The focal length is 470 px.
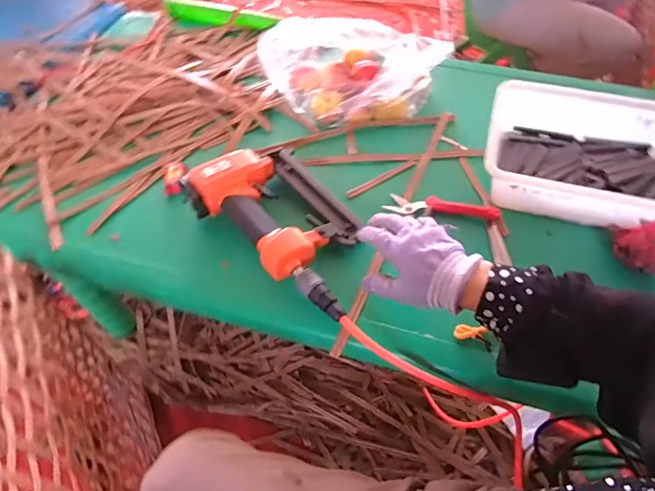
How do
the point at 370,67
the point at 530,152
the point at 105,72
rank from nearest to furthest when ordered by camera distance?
the point at 530,152 → the point at 370,67 → the point at 105,72

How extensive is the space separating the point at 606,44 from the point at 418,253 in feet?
3.758

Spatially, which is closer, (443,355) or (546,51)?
(443,355)

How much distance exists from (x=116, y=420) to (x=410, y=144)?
624 millimetres

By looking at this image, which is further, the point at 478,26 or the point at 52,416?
the point at 478,26

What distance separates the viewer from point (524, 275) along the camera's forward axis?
1.358 feet

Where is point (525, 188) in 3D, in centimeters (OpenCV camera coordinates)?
(26.0, -7.4, 59.4)

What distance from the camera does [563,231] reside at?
60.6cm

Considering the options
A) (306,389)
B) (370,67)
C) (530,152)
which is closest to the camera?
(530,152)

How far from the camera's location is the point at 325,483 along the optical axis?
49.1cm

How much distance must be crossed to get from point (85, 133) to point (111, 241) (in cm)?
22.0

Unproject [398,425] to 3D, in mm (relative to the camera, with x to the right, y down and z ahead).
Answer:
(143, 357, 920)

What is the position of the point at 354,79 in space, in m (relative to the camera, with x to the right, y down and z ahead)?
(0.045, -0.262, 0.737)

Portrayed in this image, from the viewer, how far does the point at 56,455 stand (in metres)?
0.503

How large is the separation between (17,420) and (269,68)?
570mm

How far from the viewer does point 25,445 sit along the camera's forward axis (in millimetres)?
450

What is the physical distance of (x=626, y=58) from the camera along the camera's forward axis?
4.075 feet

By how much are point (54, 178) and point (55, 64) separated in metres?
0.309

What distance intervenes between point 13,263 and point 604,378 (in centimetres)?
66.1

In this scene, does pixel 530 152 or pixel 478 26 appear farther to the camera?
pixel 478 26

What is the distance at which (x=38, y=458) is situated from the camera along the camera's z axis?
0.464 meters

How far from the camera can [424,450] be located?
0.885 meters

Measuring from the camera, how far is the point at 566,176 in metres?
0.657
